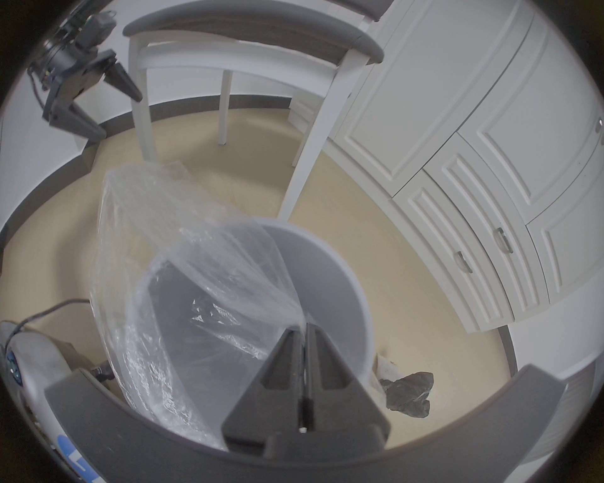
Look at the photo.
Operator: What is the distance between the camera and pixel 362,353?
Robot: 142 mm
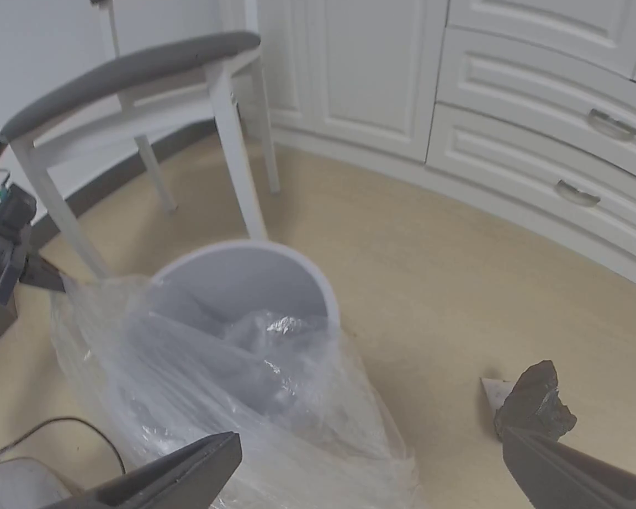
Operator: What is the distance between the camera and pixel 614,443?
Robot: 256 mm
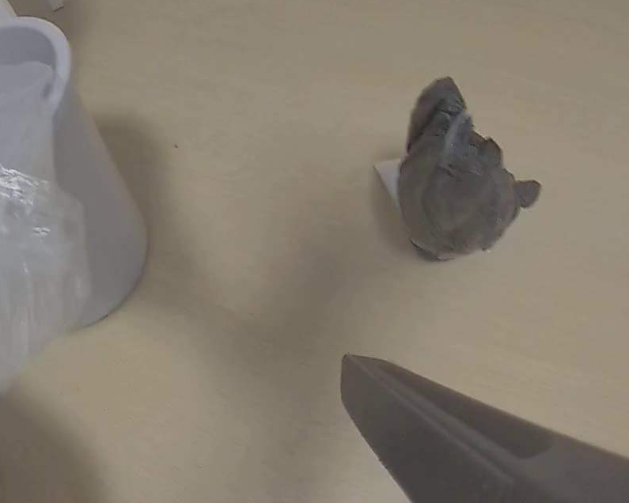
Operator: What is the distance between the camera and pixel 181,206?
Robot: 433 mm
